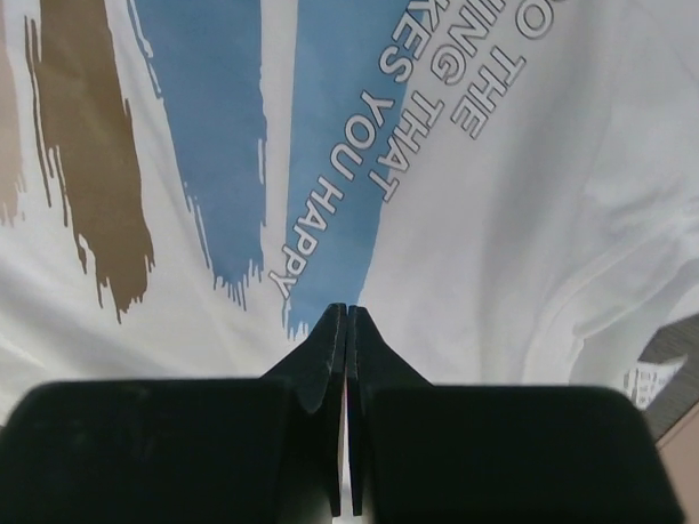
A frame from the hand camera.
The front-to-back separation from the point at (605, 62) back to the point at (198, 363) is 2.5 in.
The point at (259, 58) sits 6.4 in from the camera.
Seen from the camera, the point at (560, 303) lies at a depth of 7.7 in.
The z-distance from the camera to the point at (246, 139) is 6.9 in.
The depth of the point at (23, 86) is 6.7 in.
